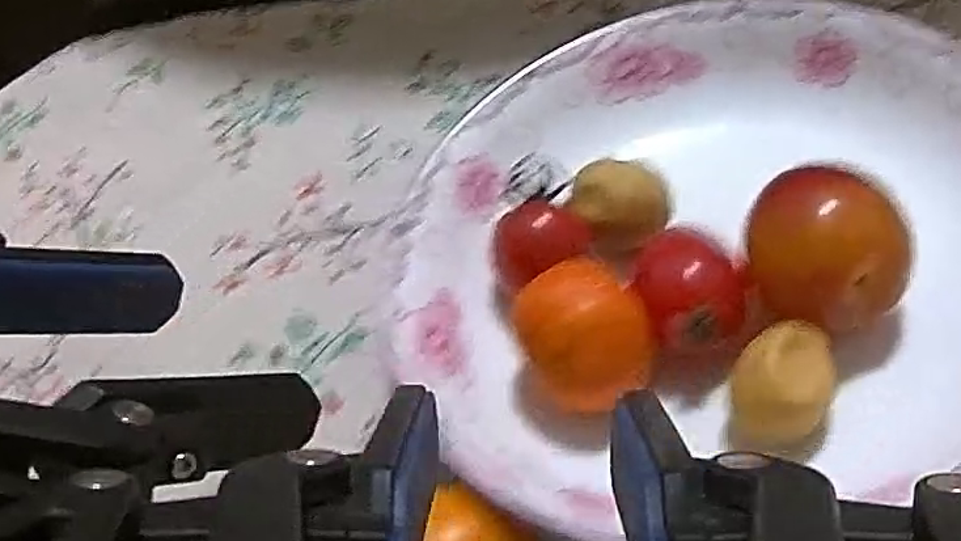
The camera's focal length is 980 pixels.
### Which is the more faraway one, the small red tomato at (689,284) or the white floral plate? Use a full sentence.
Comparing the white floral plate and the small red tomato at (689,284), the more distant object is the white floral plate.

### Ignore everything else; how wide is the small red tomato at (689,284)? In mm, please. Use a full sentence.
The span of the small red tomato at (689,284) from edge to edge is 24 mm.

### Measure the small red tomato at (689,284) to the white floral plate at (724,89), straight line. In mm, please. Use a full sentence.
Going straight from the small red tomato at (689,284) to the white floral plate at (724,89) covers 92 mm.

